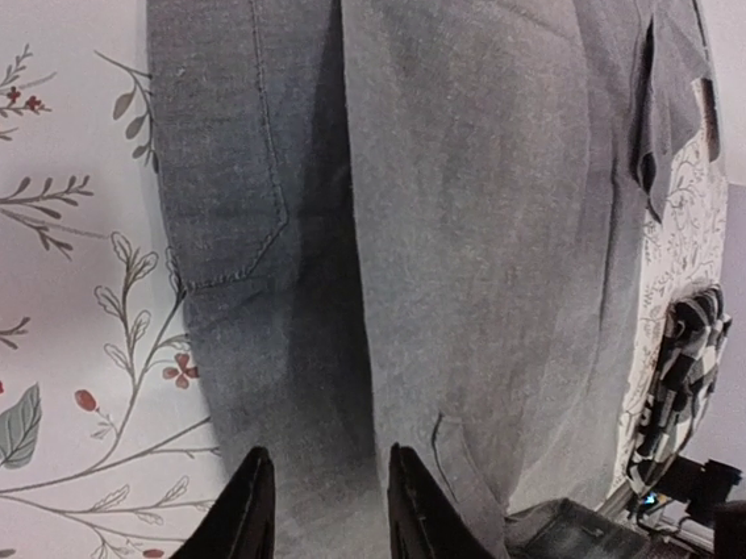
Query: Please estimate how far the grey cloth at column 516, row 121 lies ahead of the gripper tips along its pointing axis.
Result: 5.4 in
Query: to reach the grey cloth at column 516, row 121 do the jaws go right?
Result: yes
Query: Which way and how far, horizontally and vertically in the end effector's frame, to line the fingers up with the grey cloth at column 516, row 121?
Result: 3.4 in right, then 2.1 in up
